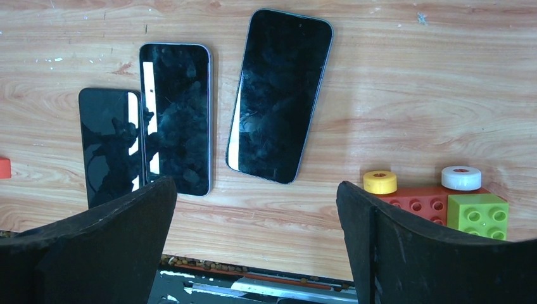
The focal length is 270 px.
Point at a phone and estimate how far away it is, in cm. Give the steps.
Location: (176, 66)
Endpoints: (175, 44), (177, 191)
Size in pixels = √((177 − 175)² + (191 − 44)²) = 147 px
Real size ≈ 14.3 cm
Depth = focal length × real size / size in pixels = 270 × 14.3 / 147 = 26.3 cm
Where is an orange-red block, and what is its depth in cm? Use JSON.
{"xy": [423, 201], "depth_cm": 21.9}
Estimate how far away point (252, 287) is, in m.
0.302
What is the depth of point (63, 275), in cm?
6.9
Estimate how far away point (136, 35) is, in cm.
25.7
